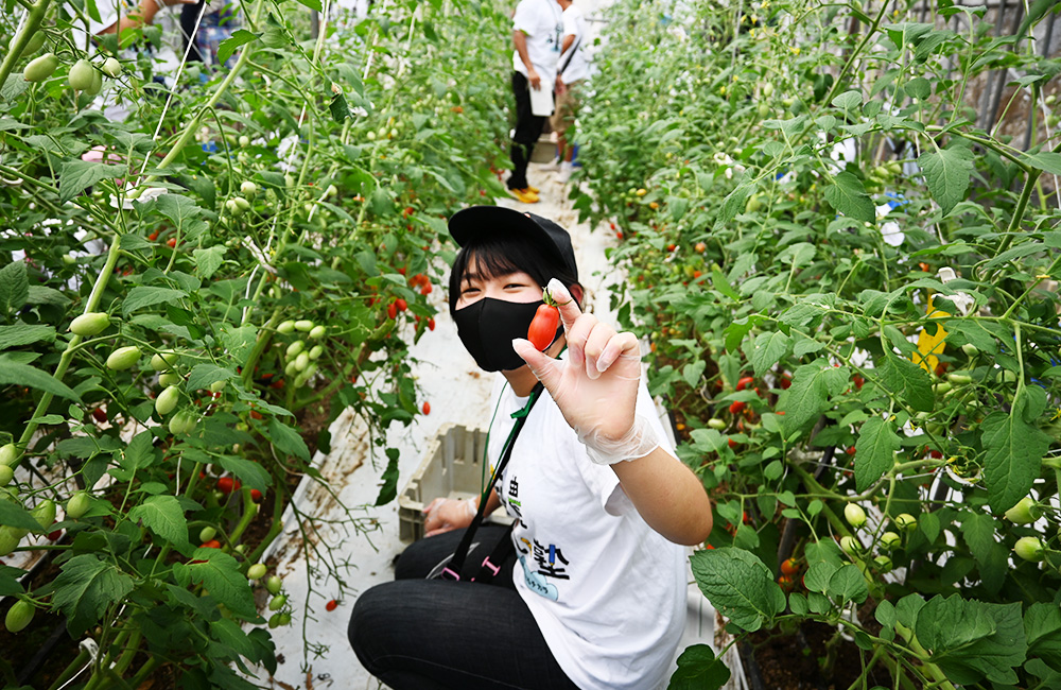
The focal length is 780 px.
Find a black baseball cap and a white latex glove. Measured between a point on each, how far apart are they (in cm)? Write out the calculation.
Black baseball cap: pixel (514, 224), depth ~ 104.4 cm
White latex glove: pixel (595, 382), depth ~ 80.5 cm
Gap in the image plane ~ 21.9 cm
Depth gap = 104.4 - 80.5 = 23.9 cm
Straight-line distance = sqrt(gap in the image plane**2 + depth gap**2) = sqrt(21.9**2 + 23.9**2) = 32.4 cm
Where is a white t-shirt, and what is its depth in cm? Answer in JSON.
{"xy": [587, 553], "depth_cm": 103.5}
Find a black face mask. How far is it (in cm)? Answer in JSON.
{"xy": [494, 331], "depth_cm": 102.3}
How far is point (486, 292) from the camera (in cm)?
104.7
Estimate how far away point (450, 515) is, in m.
1.413
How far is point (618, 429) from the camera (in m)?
0.791
